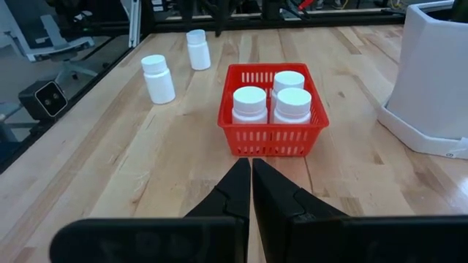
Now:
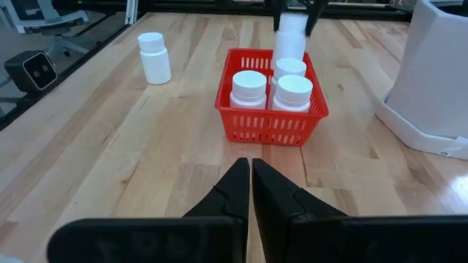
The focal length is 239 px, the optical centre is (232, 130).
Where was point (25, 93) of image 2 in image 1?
[38, 121]
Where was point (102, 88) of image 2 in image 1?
[109, 111]
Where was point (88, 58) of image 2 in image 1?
[96, 82]
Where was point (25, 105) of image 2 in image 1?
[38, 132]
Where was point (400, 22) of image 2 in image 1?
[397, 25]
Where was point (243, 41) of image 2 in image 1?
[243, 55]
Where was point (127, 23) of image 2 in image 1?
[131, 45]
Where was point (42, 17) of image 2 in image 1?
[51, 45]
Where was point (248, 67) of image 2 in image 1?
[248, 82]
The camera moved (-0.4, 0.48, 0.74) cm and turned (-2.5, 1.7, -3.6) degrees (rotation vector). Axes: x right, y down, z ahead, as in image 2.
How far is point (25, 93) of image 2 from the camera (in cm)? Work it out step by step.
Match in image 1: (38, 121)
Lens distortion: small
Corrected for the turn = (38, 121) rotated by (2.5, -1.7, 3.6) degrees = (26, 97)
Parallax in y = 97 - 93 = 4 px, too small to triangulate
Depth by eye ≈ 33.1 cm
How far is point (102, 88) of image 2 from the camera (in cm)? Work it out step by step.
Match in image 1: (109, 111)
Lens distortion: small
Corrected for the turn = (109, 111) rotated by (2.5, -1.7, 3.6) degrees = (101, 92)
Parallax in y = 92 - 88 = 4 px, too small to triangulate
Depth by eye ≈ 36.5 cm
